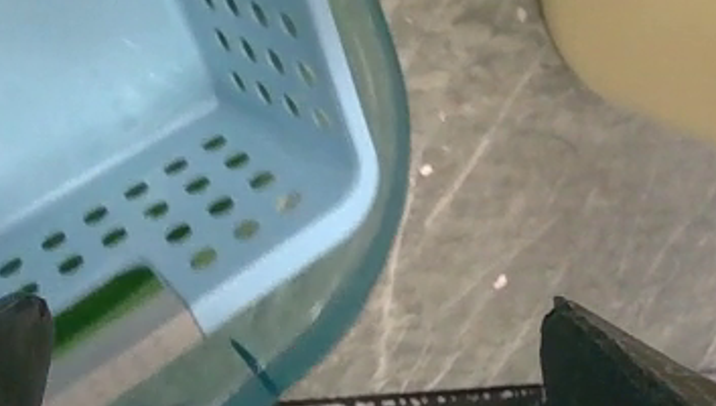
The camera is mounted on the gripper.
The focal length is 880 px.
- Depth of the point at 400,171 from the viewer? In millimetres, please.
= 257
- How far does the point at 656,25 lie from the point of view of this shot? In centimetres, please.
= 38.8
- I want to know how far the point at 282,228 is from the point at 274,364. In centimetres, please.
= 4.1
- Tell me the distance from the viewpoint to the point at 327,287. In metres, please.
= 0.255
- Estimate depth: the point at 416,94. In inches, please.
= 17.2
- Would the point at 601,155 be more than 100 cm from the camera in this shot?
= No.
